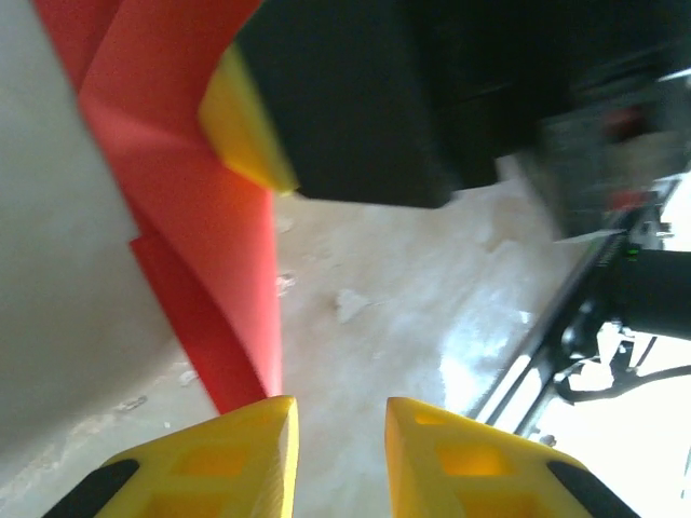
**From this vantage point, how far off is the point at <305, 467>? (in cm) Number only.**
15.7

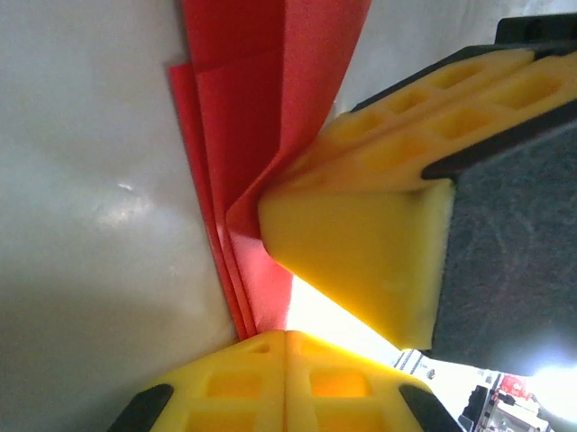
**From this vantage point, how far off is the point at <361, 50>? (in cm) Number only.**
9.4

